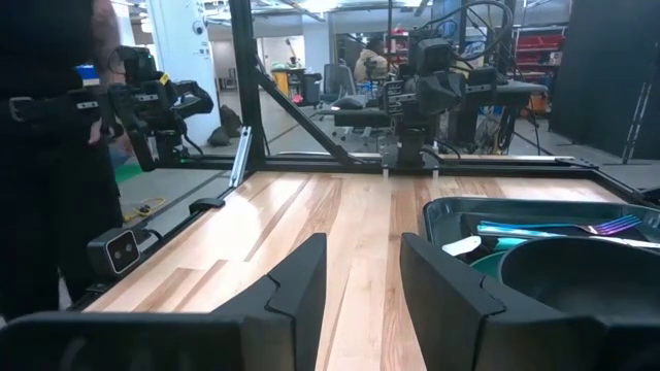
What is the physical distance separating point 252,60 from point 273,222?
1.257 feet

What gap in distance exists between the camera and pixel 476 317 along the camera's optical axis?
0.06 metres

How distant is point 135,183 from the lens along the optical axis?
126.30 inches

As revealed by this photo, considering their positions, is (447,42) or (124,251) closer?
(124,251)

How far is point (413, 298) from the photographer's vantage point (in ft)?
0.30

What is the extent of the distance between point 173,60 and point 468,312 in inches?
173.38

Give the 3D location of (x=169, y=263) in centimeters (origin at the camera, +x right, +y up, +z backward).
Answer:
(-21.1, -10.0, -43.9)

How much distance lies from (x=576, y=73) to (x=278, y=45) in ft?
12.37

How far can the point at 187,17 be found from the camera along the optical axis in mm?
3833

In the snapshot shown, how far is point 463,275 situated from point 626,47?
15.789 feet

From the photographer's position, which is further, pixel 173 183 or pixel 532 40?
pixel 532 40

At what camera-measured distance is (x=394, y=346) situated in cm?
29.8

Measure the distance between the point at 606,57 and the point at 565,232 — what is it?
446.6 centimetres

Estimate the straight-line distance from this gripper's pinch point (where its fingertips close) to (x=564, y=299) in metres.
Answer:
0.28

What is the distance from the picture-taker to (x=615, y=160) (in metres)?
3.57

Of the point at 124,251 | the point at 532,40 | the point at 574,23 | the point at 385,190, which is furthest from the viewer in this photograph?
the point at 532,40

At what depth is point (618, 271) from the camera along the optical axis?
281mm

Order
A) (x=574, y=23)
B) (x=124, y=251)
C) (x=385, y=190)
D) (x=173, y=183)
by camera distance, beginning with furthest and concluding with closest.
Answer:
(x=574, y=23), (x=173, y=183), (x=385, y=190), (x=124, y=251)

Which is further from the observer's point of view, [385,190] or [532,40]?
[532,40]

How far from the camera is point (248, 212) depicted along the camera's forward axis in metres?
0.59

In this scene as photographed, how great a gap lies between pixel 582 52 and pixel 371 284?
4967mm

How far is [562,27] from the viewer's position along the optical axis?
4.26 meters

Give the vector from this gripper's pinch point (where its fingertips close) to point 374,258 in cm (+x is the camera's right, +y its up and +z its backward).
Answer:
(4.7, -7.4, -32.8)

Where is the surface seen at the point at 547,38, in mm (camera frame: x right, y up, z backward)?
(2850, 1960, -4384)

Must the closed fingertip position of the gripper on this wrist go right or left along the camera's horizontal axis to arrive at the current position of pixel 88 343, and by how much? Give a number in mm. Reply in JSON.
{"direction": "left", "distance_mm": 37}

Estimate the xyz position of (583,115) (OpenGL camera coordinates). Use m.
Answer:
(3.032, 0.858, -3.997)

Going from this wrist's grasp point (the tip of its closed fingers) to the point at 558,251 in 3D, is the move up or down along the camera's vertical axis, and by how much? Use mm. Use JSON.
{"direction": "down", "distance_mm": 39}
